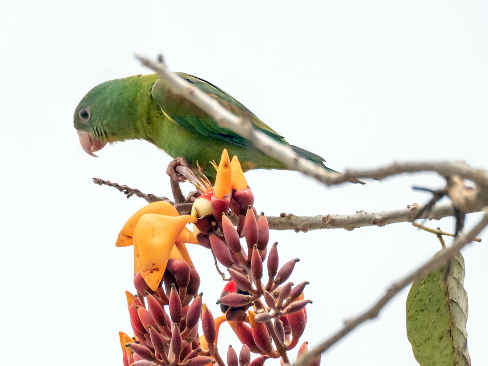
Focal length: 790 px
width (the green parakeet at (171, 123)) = 1.8 inches.
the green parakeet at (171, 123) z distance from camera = 17.4 inches.
